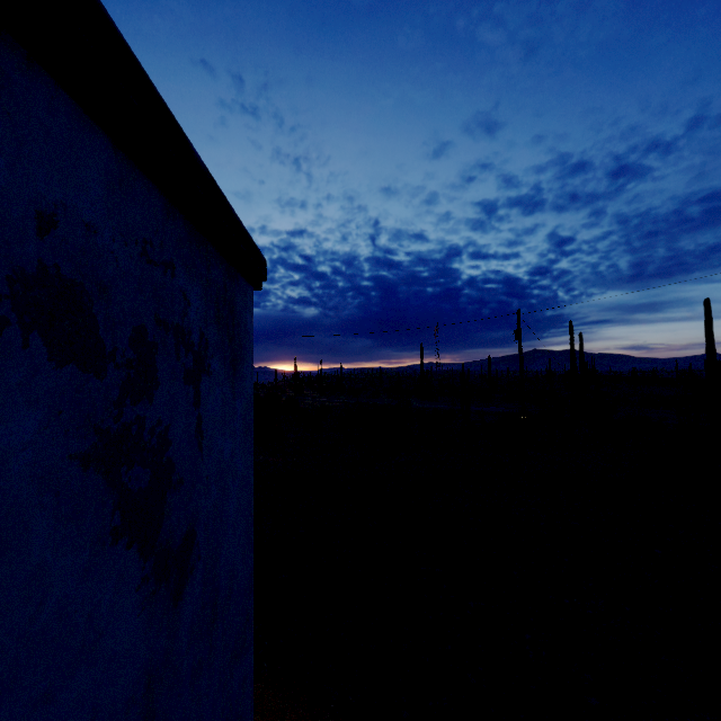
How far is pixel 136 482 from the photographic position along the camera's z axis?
127cm

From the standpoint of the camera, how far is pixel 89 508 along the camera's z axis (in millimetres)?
1035

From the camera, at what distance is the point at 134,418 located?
1263 mm

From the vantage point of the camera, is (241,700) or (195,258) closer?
(195,258)

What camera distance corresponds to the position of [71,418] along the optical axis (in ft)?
3.19

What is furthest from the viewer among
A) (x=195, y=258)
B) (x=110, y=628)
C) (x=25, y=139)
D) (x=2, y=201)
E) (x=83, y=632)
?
(x=195, y=258)

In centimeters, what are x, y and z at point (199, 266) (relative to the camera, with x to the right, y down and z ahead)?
(-83, -48, 186)

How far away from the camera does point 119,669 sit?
1.16 m

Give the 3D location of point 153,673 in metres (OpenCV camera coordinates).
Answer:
(-0.78, 1.18, 1.36)

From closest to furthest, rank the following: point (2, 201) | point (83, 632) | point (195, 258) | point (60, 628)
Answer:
1. point (2, 201)
2. point (60, 628)
3. point (83, 632)
4. point (195, 258)

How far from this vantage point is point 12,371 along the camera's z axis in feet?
2.64

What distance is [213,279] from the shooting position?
2045 mm

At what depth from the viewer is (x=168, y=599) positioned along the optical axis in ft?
4.86

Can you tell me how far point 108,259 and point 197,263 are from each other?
0.72 meters

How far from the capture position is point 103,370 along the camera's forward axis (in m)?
1.10

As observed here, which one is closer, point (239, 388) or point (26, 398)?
point (26, 398)

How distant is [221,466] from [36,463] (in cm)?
133

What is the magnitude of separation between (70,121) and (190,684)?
227 centimetres

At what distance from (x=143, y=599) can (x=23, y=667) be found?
1.68ft

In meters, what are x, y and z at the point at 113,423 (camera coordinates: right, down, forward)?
(-0.79, 0.20, 1.15)

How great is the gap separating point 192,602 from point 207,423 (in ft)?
2.75

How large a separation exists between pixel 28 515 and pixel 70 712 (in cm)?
58

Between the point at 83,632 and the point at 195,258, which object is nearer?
the point at 83,632
